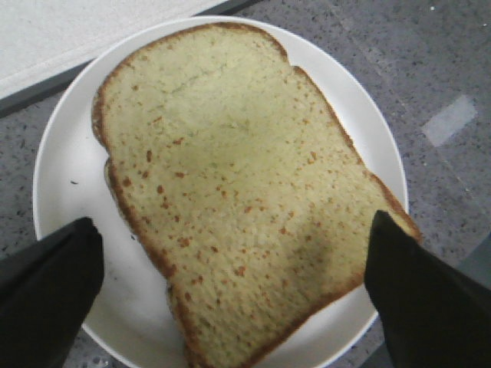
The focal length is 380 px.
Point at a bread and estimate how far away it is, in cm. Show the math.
Location: (248, 195)
Endpoints: (132, 53), (314, 311)
Size in the image = √((314 − 132)² + (311 − 53)²) = 316 px
Real size ≈ 13.4 cm
Depth = focal length × real size ÷ size in the image = 380 × 13.4 ÷ 316 = 16.1 cm
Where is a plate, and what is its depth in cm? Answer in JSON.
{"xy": [130, 321], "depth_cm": 15.9}
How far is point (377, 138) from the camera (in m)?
0.213
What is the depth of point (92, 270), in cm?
9.1
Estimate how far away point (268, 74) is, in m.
0.172
